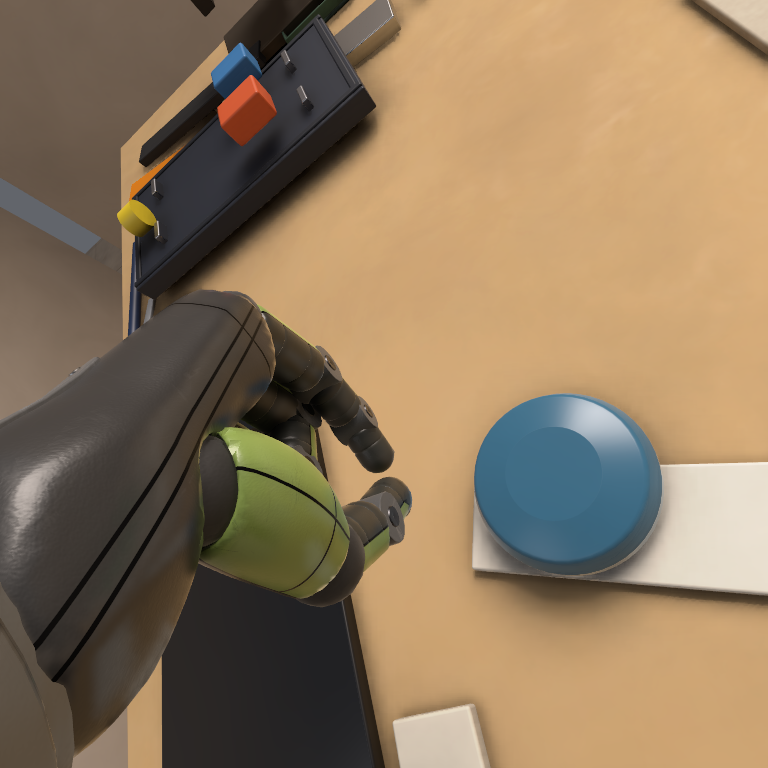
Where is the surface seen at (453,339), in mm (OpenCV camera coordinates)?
(51, -33, 366)

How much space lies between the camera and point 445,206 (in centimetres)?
41.7

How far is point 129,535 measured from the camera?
72 mm

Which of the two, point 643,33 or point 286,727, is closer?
point 286,727

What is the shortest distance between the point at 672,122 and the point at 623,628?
31.8 cm

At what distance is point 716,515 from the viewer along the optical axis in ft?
0.787

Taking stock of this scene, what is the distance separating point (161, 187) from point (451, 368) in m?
0.502

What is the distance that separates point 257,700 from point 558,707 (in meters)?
0.197

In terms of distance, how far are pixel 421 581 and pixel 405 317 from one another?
197 millimetres

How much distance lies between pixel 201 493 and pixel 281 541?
0.021 metres

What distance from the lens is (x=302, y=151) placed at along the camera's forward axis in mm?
511

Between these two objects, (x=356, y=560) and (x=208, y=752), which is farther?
(x=208, y=752)

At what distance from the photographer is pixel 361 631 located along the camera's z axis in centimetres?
32.3

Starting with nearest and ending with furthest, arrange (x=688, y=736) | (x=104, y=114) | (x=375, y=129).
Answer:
(x=688, y=736) → (x=375, y=129) → (x=104, y=114)

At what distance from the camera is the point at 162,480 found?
8.0 cm

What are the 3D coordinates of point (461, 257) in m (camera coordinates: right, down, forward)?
(0.061, -0.099, 0.389)

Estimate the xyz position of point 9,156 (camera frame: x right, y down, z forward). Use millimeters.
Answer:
(-1293, -786, 1717)

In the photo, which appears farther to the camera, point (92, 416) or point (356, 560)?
point (356, 560)

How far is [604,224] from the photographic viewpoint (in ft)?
1.094

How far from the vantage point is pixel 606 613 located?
0.255m

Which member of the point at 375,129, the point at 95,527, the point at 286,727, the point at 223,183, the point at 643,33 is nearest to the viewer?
the point at 95,527

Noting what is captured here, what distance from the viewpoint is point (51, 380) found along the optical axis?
5.371 ft

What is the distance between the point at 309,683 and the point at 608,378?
0.266m
